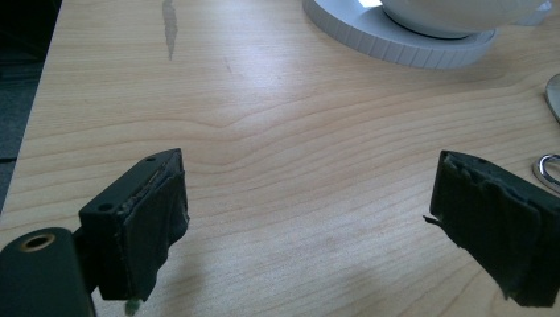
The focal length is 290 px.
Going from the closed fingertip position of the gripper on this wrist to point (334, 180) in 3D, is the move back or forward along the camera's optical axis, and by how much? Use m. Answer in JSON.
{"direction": "forward", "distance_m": 0.026}

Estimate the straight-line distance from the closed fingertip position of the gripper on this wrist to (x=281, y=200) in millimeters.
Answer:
21

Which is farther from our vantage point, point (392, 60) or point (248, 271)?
point (392, 60)

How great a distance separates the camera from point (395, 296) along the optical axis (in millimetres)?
108

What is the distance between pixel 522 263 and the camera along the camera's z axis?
0.062m

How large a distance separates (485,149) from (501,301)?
3.42 inches

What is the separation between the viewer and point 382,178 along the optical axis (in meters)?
0.143

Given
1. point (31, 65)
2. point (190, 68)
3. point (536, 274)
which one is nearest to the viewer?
point (536, 274)

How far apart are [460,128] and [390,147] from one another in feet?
0.176

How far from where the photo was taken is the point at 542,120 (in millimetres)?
188

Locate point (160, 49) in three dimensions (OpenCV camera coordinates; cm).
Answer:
(-8.0, -7.3, 19.0)

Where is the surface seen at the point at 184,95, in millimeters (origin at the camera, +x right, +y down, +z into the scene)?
(-55, -36, 164)

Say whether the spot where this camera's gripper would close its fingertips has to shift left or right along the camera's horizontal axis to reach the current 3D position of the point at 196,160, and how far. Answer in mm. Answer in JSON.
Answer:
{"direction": "left", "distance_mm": 50}

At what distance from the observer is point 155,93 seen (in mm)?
163

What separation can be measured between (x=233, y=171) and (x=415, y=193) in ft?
0.292

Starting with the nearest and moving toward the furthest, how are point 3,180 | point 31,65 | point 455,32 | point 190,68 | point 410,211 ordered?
point 410,211 → point 190,68 → point 455,32 → point 3,180 → point 31,65

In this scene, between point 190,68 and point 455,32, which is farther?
point 455,32

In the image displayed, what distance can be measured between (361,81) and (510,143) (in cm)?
9.7

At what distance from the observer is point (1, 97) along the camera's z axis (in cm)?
103.7

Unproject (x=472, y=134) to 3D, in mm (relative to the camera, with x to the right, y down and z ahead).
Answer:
(116, -15, 172)

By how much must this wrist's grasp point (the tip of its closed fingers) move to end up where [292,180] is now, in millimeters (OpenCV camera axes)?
(-4, 3, 23)

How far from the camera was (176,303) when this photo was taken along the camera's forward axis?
9.9cm

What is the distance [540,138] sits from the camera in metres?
0.177

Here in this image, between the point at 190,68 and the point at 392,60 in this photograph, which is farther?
the point at 392,60

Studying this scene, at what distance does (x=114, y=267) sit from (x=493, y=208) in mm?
89

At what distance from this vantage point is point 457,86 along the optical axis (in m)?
0.203

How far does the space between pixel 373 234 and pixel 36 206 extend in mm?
139
